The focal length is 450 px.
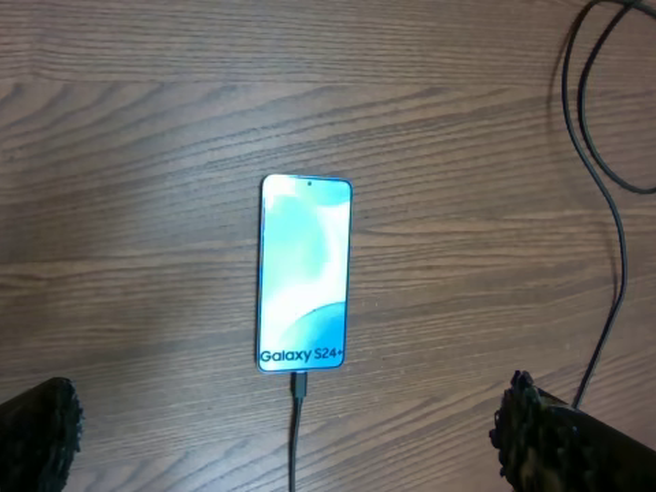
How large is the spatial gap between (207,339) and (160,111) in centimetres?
17.6

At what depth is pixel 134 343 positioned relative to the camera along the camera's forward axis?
12.70 inches

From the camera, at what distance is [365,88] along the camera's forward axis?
0.375 meters

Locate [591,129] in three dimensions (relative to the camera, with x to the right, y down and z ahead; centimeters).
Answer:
(26.7, -11.9, 46.9)

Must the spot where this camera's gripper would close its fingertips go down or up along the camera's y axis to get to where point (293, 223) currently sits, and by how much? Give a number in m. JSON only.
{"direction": "up", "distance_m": 0.052}

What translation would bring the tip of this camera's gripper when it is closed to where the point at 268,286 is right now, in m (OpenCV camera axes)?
(-0.040, -0.002, 0.254)

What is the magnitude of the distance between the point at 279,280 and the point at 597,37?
405 millimetres

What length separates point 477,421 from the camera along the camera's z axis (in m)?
0.445

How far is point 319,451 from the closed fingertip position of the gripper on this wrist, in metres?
0.324

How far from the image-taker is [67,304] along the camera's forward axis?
0.304 metres

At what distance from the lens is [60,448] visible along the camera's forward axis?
85 mm

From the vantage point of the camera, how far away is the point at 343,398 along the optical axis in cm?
38.9

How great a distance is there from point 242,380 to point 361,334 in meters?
0.109

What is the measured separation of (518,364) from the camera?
45.8 centimetres

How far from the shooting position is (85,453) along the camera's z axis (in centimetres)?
31.6

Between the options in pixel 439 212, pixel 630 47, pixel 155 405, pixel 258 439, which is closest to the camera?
pixel 155 405

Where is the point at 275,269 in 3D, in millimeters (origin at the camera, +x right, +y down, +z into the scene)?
(-42, 19, 350)

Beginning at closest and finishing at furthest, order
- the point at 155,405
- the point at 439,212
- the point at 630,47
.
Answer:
the point at 155,405 → the point at 439,212 → the point at 630,47

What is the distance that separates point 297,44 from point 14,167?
0.226 meters

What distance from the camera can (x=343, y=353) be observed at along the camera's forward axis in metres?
0.375

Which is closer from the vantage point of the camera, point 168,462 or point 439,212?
point 168,462

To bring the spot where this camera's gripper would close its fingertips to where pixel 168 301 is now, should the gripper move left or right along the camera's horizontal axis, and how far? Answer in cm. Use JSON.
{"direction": "left", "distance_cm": 11.3}

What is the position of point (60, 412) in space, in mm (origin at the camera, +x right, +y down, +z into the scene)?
(-54, 33, 85)

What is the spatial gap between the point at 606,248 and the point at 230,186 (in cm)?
40.1

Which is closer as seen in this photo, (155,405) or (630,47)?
(155,405)

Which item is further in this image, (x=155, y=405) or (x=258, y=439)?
(x=258, y=439)

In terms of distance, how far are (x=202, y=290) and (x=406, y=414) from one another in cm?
22.1
